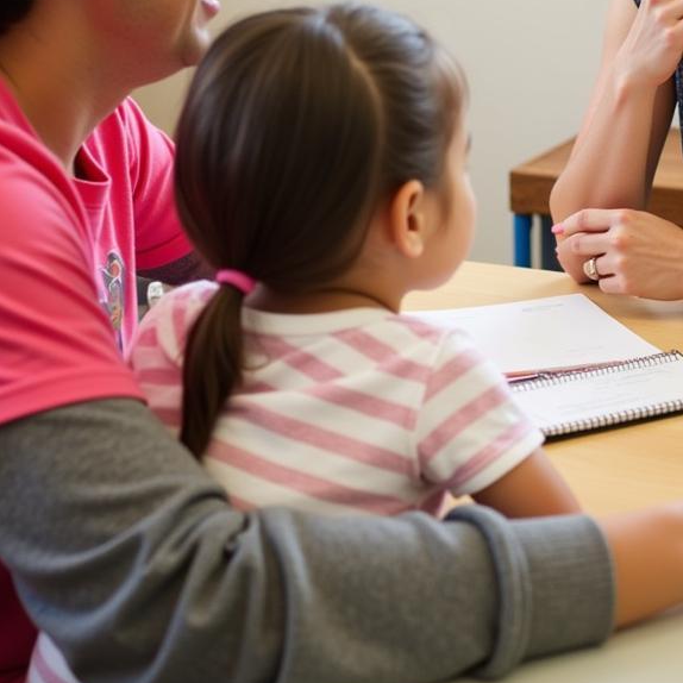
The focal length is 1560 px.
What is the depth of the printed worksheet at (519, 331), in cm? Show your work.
Edge pixels: (410, 313), (660, 351)
True size ≈ 24.7 cm
Size in the image = √((660 − 410)² + (351 − 313)²) = 253 px
Depth = focal length × true size ÷ size in the image = 1560 × 24.7 ÷ 253 = 152.3 cm
